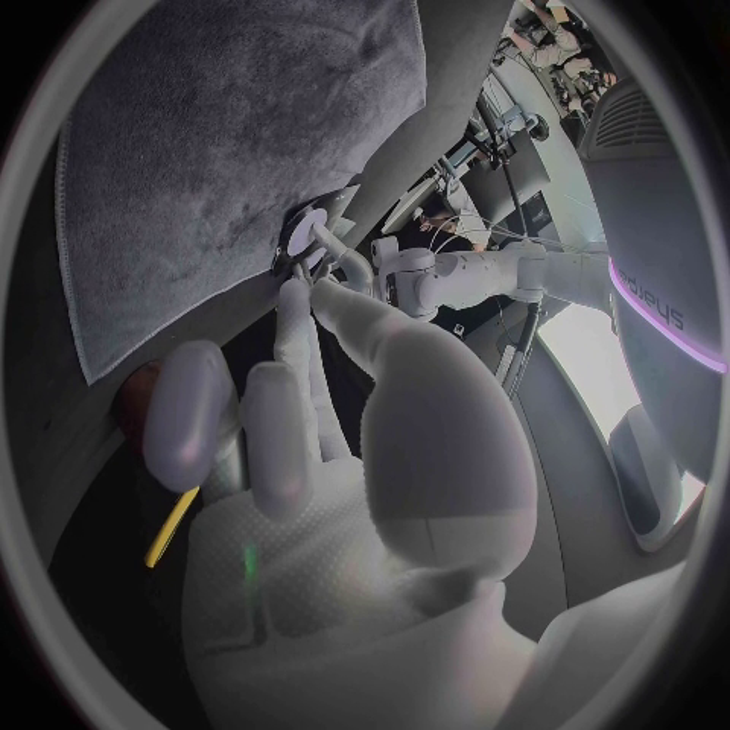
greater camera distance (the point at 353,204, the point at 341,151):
point at 353,204
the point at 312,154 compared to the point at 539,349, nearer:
point at 312,154
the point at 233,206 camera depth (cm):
13.0
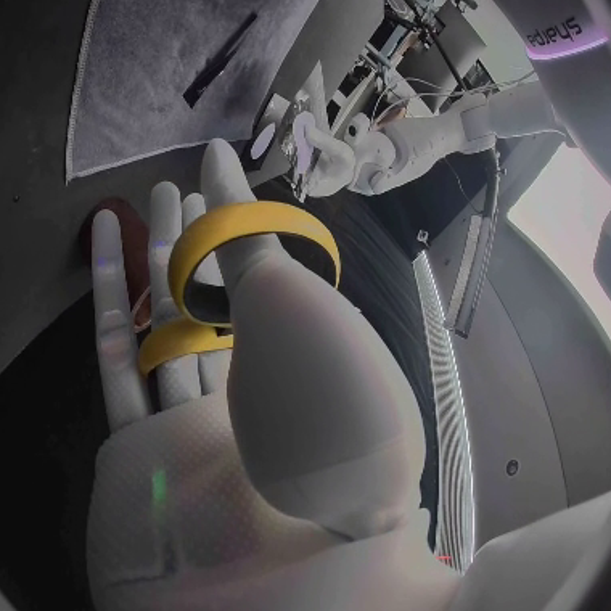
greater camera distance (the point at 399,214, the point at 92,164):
point at 399,214
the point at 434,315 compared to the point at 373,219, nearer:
point at 434,315
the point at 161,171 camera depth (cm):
22.2
